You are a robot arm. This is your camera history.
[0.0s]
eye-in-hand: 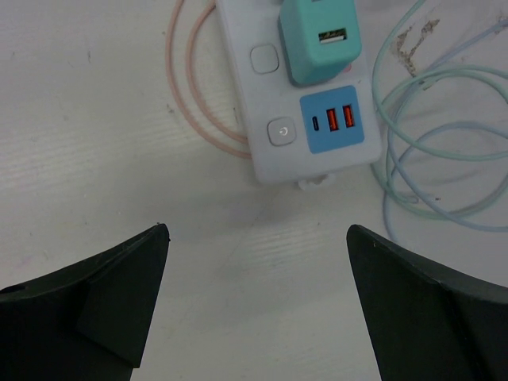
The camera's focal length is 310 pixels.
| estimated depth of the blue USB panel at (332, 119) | 19.0 centimeters |
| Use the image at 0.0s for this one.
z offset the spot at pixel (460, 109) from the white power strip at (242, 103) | 5.3 centimeters |
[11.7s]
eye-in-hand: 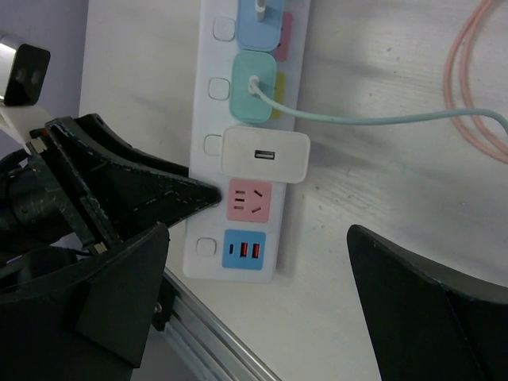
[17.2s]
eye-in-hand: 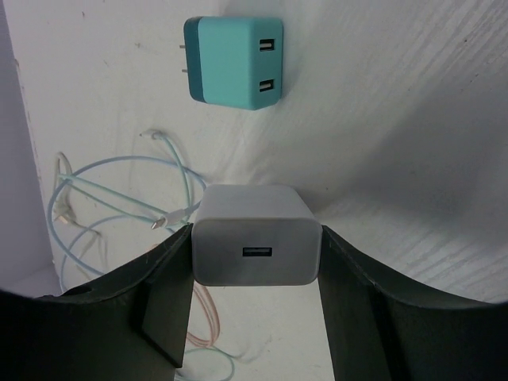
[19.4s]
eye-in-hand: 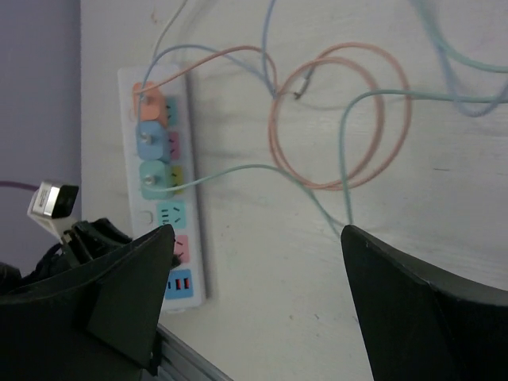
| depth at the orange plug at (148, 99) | 34.0 centimeters |
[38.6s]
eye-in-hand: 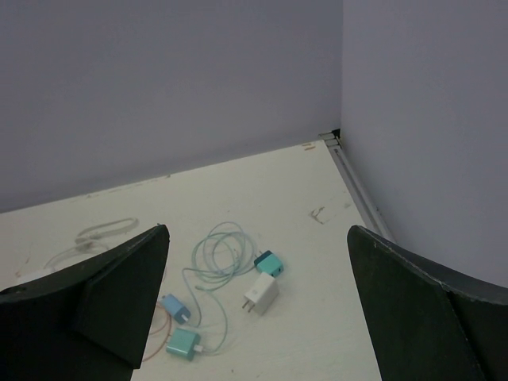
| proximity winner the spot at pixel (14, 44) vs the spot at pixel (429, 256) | the spot at pixel (429, 256) |
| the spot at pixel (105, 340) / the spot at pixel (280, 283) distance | 53.0 centimeters |
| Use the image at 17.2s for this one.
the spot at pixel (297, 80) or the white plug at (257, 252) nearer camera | the white plug at (257, 252) |
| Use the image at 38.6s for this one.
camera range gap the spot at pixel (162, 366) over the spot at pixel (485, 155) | 17.3 centimeters |
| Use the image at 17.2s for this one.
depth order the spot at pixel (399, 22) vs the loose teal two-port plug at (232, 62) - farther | the loose teal two-port plug at (232, 62) |
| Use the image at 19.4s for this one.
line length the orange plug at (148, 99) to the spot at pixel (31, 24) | 48.8 centimeters |
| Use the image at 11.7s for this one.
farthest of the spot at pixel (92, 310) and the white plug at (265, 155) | the white plug at (265, 155) |
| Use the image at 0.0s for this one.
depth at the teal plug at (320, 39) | 14.0 centimeters |
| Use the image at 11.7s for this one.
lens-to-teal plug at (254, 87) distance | 19.8 centimeters |
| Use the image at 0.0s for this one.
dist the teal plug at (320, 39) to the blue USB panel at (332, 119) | 5.8 centimeters |
